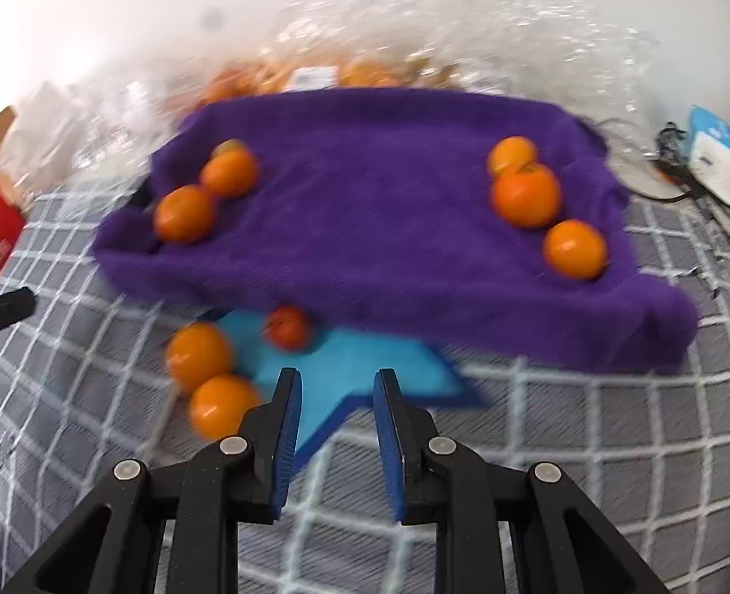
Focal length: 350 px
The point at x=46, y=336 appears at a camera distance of 18.9 centimetres.
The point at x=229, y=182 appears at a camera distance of 22.6 centimetres.
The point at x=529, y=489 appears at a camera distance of 6.6 centimetres.
